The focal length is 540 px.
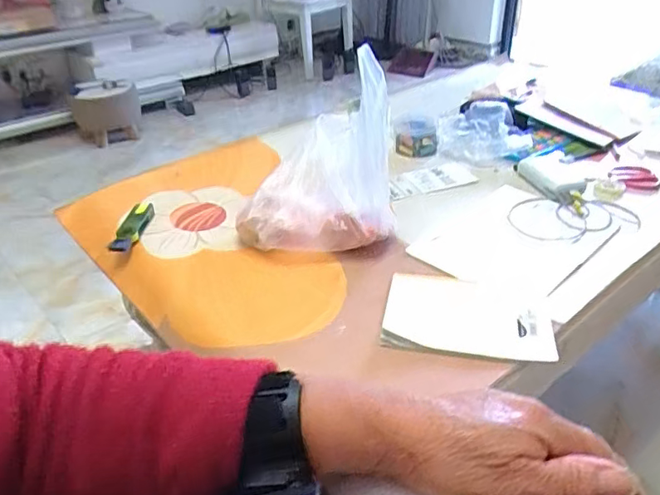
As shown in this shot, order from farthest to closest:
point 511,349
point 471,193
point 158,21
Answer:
1. point 158,21
2. point 471,193
3. point 511,349

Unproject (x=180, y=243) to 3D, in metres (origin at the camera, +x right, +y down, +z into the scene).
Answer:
(-0.249, -0.006, 0.894)

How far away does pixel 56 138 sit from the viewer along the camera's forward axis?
229.8cm

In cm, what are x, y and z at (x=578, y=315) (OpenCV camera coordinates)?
(31.8, 8.7, 68.7)

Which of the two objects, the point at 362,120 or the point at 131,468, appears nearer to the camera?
the point at 131,468

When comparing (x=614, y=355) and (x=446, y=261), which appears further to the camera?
(x=614, y=355)

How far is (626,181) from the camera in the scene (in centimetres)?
97.7

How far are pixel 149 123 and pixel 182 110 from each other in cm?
22.4

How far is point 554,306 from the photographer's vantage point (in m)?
0.702

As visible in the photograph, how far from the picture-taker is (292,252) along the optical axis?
2.640 ft

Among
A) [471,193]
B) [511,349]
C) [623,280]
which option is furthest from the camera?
[471,193]

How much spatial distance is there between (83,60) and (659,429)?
2.453 metres

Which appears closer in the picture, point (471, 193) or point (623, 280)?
point (623, 280)

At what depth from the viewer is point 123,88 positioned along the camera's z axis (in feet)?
6.963

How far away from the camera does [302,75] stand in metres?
2.710

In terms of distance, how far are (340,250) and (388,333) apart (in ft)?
0.609

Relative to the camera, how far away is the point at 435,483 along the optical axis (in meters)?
0.253

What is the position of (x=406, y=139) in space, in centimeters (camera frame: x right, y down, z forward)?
(15.5, -22.0, 108.7)

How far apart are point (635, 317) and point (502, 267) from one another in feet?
2.192

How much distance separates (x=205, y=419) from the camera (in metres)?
0.265

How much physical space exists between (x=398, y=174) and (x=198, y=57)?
77.91 inches

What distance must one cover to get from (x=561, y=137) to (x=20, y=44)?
88.30 inches

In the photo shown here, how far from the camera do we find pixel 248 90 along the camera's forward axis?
2.678 metres
